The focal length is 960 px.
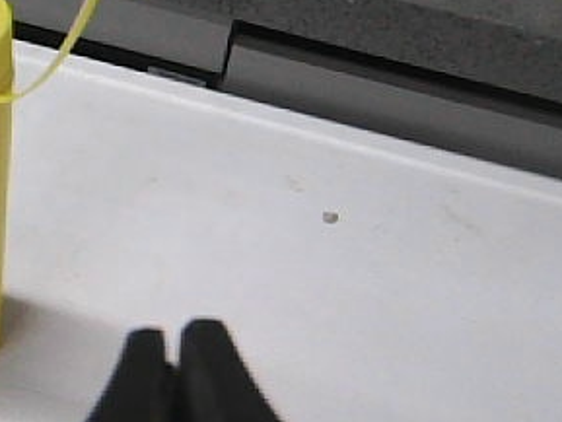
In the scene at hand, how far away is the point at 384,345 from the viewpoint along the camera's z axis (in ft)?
1.536

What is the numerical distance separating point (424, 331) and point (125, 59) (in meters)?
0.259

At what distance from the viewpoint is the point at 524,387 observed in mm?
467

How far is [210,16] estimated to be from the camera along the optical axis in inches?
22.46

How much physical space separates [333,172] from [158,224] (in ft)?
0.387

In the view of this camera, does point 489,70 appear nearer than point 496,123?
Yes

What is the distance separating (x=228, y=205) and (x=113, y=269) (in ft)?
0.271

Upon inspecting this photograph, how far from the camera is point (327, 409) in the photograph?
0.432m

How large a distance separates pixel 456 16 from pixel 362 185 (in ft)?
0.352

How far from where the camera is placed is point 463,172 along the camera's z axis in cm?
58.7

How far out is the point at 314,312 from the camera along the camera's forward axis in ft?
1.557

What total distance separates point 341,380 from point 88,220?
149 mm

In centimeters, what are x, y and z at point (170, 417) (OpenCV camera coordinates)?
(-1.1, 2.0, 9.3)

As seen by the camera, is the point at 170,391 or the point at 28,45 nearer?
the point at 170,391

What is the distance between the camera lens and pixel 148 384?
0.316ft

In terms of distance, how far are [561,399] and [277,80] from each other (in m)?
0.248

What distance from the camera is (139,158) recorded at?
53.2 cm

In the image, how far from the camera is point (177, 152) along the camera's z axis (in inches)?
21.38

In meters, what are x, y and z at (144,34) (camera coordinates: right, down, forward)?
(-0.085, -0.111, 0.589)

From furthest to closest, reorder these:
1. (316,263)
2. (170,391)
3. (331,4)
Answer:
(331,4) > (316,263) > (170,391)

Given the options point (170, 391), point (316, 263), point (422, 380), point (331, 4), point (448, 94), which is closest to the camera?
point (170, 391)

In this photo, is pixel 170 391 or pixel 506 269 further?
pixel 506 269

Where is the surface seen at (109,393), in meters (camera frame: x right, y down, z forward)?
(-0.017, 0.018, 0.095)
